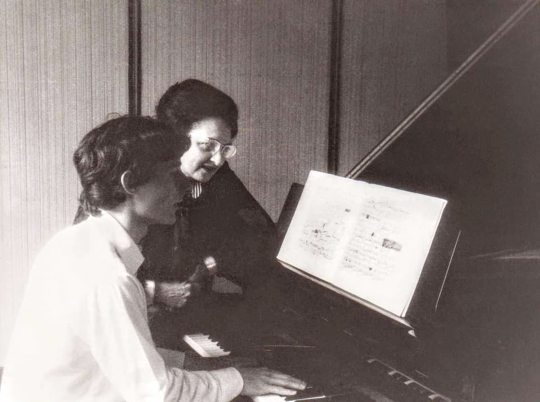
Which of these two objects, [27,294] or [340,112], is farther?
[340,112]

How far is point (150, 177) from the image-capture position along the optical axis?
1.09 meters

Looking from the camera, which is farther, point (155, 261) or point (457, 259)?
point (155, 261)

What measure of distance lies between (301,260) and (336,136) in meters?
1.19

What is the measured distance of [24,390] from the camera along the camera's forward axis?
0.99m

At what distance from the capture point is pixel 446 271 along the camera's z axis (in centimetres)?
90

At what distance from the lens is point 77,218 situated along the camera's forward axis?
140 cm

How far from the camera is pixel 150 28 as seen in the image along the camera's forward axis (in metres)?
1.97

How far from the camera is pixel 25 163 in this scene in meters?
1.84

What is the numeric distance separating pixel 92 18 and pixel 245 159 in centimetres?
84

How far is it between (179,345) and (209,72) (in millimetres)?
1198

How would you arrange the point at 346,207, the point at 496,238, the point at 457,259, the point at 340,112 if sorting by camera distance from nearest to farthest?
1. the point at 457,259
2. the point at 346,207
3. the point at 496,238
4. the point at 340,112

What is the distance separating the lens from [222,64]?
2.04m

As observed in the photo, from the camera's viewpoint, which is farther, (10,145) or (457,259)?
(10,145)

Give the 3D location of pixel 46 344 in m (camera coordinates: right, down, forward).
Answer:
(-0.45, 0.29, 0.96)

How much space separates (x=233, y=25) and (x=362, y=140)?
83cm

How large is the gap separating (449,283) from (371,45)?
5.19 ft

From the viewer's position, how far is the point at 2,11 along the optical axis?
1.75m

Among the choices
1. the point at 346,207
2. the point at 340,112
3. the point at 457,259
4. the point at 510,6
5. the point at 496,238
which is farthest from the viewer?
the point at 340,112

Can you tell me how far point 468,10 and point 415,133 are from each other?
0.94 metres

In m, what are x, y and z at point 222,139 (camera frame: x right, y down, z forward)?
(-0.18, -0.23, 1.79)

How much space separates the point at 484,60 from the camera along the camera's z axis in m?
1.57

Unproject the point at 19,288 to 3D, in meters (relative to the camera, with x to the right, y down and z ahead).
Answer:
(-0.99, 0.34, 1.89)
